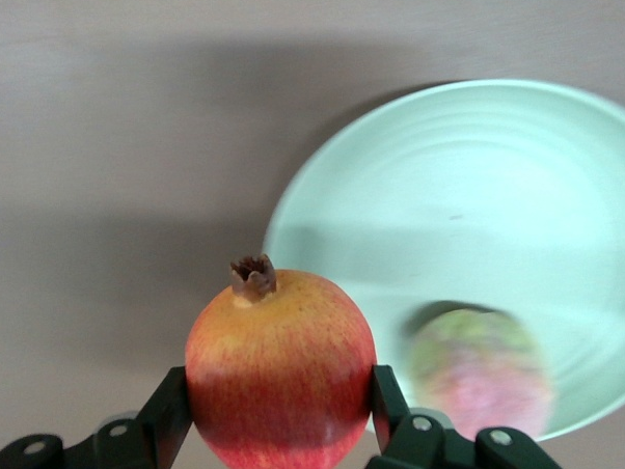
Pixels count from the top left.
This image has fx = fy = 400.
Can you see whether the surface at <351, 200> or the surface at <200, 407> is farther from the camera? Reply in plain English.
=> Of the surface at <351, 200> and the surface at <200, 407>, the one with the larger depth is the surface at <351, 200>.
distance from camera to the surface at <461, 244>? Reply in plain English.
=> From where the picture was taken, the surface at <461, 244> is about 23.2 cm away.
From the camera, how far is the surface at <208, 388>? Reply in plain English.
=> Judging by eye, the surface at <208, 388> is 13.5 cm from the camera.
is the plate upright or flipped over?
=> upright, facing up
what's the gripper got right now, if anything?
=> It's holding a pomegranate between its two black fingers.
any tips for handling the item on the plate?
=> Grip it gently around its sides so it doesn't bruise or roll away.
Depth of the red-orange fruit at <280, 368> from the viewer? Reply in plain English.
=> The range from the camera to the red-orange fruit at <280, 368> is 13.1 cm.
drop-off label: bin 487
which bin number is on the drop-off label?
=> The drop-off label says bin 487.
